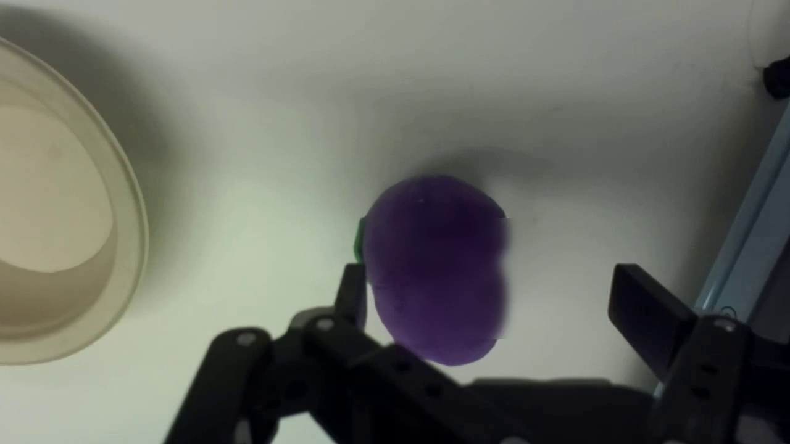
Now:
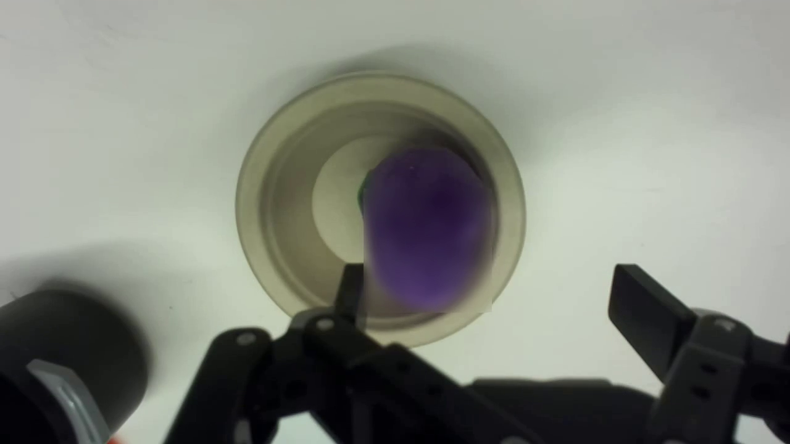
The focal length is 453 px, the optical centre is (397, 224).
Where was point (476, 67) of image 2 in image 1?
[156, 105]
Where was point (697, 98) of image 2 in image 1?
hidden
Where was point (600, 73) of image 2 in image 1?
[292, 154]
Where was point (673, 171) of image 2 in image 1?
hidden
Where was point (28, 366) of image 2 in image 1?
out of view
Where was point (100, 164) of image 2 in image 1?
out of view
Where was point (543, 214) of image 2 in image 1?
[216, 284]
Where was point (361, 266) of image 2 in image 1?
on the gripper
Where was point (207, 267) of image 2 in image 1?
out of view
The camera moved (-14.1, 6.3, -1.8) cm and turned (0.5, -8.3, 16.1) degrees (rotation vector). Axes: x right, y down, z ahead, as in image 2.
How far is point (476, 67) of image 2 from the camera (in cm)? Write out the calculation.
In image 1: (156, 105)
Lens distortion: small
Without the rotation = (156, 105) rotated by (-0.5, 8.3, -16.1) degrees = (213, 175)
Shift in x = 213 - 476 = -263 px
Pixels from centre = 213 - 397 = -184 px
Depth = (focal length * move right - pixels from centre * move ahead) / shift = (453 * (-14.1) - (-184) * (-1.8)) / (-263) = (-6387.3 - 331.2) / (-263) = -6718.5 / (-263) = 25.5 cm
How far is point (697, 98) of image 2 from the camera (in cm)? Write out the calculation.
In image 1: hidden, so can't triangulate
Depth by eye ≈ 25.4 cm
